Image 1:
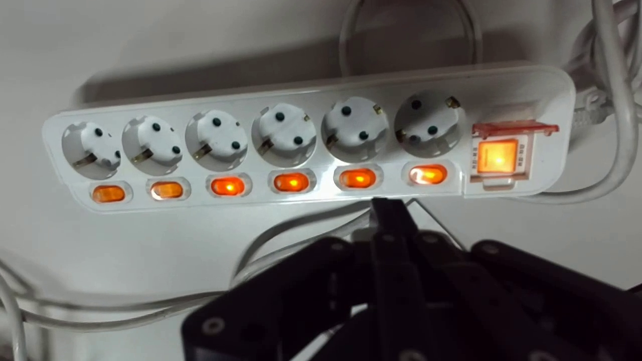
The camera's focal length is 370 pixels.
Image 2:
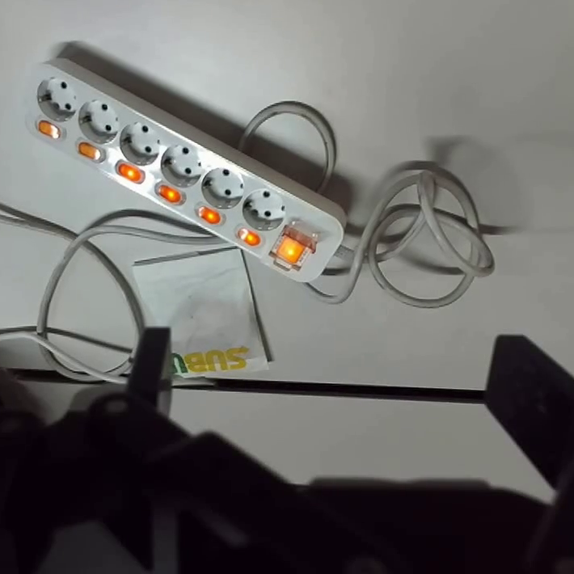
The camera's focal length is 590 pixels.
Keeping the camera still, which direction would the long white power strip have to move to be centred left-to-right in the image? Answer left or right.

right

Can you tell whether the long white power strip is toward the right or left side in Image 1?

right

